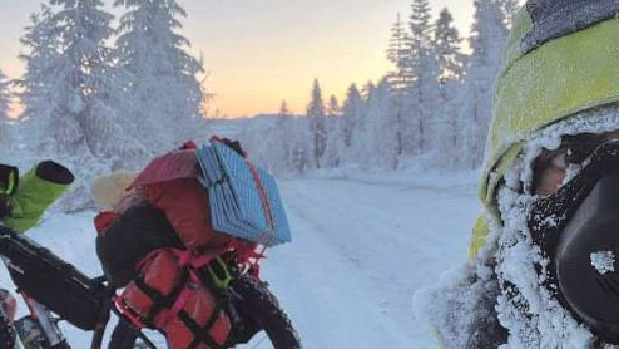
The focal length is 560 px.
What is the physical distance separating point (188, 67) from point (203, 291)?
1134 inches

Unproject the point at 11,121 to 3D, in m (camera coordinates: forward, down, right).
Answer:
(62.85, -5.74, -32.58)

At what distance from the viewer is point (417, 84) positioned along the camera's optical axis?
179 ft

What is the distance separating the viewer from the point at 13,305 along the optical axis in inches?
132

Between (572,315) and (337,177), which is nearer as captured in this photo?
(572,315)

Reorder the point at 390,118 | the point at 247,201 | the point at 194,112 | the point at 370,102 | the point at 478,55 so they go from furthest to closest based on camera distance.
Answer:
1. the point at 370,102
2. the point at 390,118
3. the point at 478,55
4. the point at 194,112
5. the point at 247,201

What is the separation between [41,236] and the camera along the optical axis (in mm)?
8793

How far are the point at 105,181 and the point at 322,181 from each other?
49.1 meters

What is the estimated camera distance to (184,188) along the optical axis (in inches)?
115

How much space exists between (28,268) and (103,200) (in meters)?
1.21

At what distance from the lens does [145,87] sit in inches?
1062

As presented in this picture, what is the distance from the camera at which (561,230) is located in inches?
42.7

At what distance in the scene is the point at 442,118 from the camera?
46908mm

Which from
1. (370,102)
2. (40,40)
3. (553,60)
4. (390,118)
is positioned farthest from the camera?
(370,102)

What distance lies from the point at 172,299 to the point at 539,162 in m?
2.06

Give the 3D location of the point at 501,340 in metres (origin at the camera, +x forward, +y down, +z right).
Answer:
(1.30, 0.39, 0.46)

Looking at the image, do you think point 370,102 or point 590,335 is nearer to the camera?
point 590,335

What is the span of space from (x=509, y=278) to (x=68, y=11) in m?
23.1

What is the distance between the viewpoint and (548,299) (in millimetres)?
1057

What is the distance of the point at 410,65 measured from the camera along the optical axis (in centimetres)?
5470

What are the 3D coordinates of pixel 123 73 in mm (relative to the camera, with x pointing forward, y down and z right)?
(23528, -4105, -7626)

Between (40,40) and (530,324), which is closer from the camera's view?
(530,324)

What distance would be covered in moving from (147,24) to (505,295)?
29.5m
